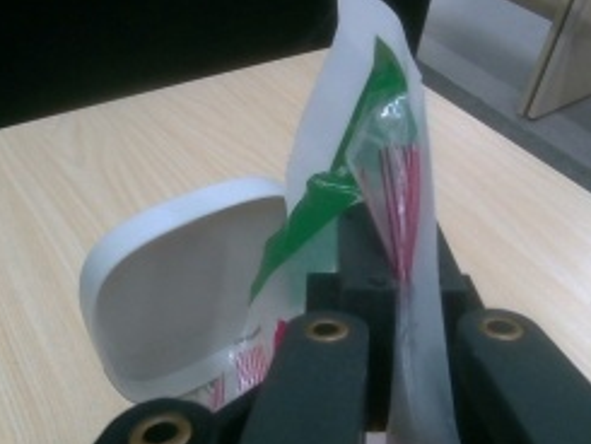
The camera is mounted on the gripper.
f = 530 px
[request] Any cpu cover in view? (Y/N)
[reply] N
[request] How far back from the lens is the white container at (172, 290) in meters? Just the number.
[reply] 0.156
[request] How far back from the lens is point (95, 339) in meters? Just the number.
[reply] 0.149
